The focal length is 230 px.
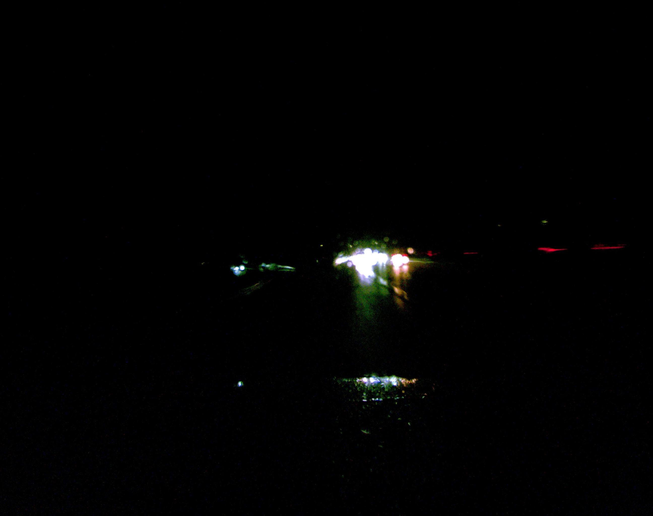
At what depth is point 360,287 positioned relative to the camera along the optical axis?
483 inches

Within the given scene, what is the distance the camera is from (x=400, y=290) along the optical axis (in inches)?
420

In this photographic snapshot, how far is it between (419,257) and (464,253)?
15.9 meters

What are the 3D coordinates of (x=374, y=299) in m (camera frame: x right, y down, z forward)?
(1.82, 1.50, 8.91)

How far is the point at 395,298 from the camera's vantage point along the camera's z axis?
873cm

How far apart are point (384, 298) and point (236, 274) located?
34231 mm

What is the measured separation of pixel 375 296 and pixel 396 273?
469 inches

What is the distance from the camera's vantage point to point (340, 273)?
24.1m

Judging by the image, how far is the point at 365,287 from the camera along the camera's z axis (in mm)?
12325

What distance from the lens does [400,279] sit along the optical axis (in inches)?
605

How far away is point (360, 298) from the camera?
9.24 metres

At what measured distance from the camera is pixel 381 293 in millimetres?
10084

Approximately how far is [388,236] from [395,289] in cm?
857

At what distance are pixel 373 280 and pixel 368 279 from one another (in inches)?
36.3

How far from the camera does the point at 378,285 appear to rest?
13.0 metres

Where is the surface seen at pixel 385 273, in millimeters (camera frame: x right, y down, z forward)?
(5040, 1183, 20149)

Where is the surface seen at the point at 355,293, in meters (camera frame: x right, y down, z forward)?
(1.27, 1.51, 10.46)
